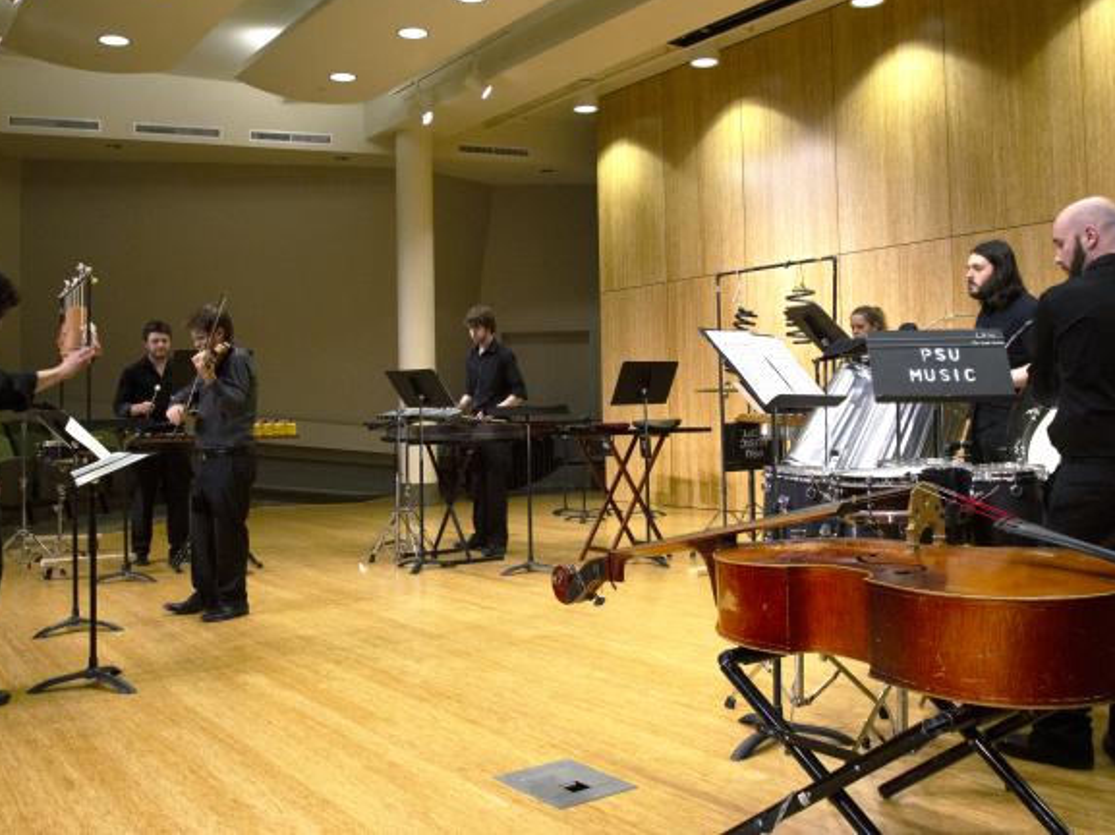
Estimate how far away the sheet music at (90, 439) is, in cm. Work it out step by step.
Endpoints: (66, 421), (107, 458)
Real span: about 20.3 cm
Apparent span = sqrt((107 - 66)^2 + (458 - 421)^2) = 55 px
Focal length: about 1080 px
Distance = focal length * real span / apparent span = 1080 * 20.3 / 55 = 398.6 cm
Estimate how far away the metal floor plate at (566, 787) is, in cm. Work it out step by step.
Endpoints: (498, 777), (634, 788)
Real span: about 35.0 cm
Apparent span = sqrt((634 - 498)^2 + (788 - 777)^2) = 136 px
Distance = focal length * real span / apparent span = 1080 * 35.0 / 136 = 277.9 cm
